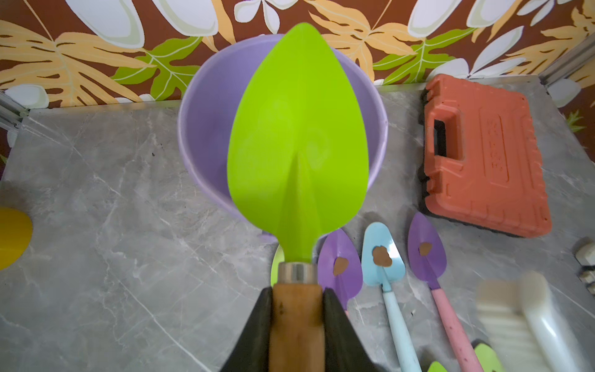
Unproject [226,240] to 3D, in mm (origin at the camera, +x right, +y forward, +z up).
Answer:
(-113, 336, -84)

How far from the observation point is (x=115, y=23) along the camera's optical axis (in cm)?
30.1

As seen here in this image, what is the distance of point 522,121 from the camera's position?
0.386 metres

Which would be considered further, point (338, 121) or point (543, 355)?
point (543, 355)

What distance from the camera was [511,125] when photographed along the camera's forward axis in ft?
1.253

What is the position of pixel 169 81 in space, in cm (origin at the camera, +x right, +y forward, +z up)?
(-24.5, 40.4, 18.6)

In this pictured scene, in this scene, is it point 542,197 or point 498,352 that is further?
point 542,197

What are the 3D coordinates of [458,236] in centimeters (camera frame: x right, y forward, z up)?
(28.5, 36.5, -8.6)

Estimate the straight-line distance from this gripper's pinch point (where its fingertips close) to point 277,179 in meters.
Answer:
0.053

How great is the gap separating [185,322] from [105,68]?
0.415 meters

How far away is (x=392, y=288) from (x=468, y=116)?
1.046ft

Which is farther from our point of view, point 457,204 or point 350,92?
point 457,204

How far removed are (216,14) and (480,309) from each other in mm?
591

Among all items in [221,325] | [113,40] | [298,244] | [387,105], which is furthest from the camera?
[387,105]

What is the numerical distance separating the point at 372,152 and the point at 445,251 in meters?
0.269

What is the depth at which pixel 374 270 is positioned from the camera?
0.333m

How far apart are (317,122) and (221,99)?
17.8 cm

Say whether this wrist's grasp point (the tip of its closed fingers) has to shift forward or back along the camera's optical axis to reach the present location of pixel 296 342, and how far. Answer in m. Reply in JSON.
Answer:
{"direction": "back", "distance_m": 0.021}

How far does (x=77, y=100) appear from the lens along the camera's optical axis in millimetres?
409

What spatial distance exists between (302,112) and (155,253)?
0.341m

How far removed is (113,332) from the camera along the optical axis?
11.29 inches

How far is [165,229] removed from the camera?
335 millimetres

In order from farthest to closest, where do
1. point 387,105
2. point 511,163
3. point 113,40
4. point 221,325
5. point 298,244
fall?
point 387,105 → point 511,163 → point 113,40 → point 221,325 → point 298,244

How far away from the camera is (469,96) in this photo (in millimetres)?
395

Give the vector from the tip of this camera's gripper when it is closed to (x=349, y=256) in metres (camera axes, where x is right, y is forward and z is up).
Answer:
(0.085, 0.235, -0.057)

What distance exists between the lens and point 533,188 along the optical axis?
0.341 m

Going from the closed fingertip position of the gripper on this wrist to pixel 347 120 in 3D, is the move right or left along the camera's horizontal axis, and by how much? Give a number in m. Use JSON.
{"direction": "right", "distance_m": 0.025}
